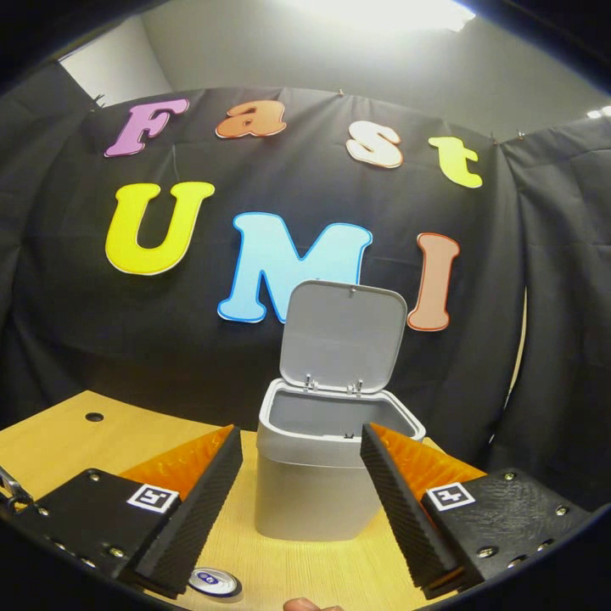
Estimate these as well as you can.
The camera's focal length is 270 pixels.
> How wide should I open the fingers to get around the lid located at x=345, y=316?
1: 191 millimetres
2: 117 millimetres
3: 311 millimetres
1: 191 millimetres
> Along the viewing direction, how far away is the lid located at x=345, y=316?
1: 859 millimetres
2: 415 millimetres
2: 415 millimetres
